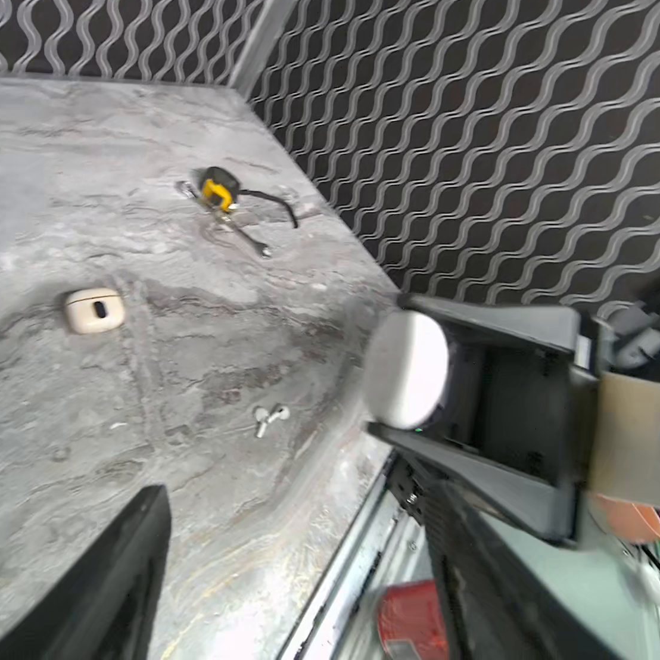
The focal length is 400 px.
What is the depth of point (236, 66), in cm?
93.0
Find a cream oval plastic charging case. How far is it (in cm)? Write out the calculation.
Location: (94, 308)
Opposite edges: (90, 289), (99, 332)
Size in pixels = √((99 − 90)² + (332 − 289)²) = 44 px
Real size ≈ 4.6 cm
Distance = focal length × real size ÷ size in pixels = 400 × 4.6 ÷ 44 = 41.8 cm
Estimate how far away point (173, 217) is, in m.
0.59
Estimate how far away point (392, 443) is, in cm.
16.3
